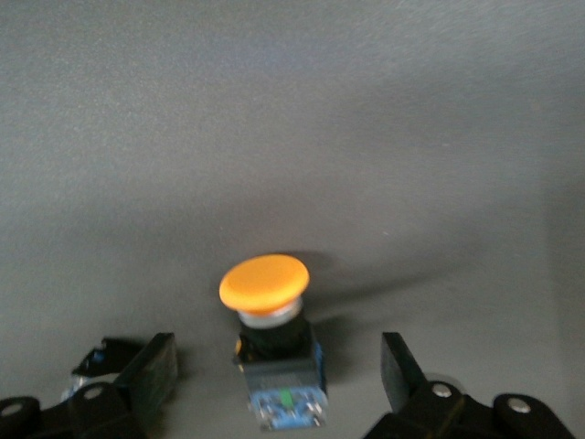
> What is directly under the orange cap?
A silver-coloured collar is directly under the orange cap, above a dark body.
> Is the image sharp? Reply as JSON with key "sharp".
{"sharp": false}
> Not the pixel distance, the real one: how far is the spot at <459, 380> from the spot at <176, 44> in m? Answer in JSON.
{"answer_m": 0.217}
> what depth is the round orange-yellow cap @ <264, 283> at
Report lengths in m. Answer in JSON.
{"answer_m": 0.152}
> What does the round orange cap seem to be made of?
It seems to be made of plastic.
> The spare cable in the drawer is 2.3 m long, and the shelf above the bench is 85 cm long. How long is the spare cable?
2.3 m
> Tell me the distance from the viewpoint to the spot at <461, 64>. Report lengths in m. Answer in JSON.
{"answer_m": 0.145}
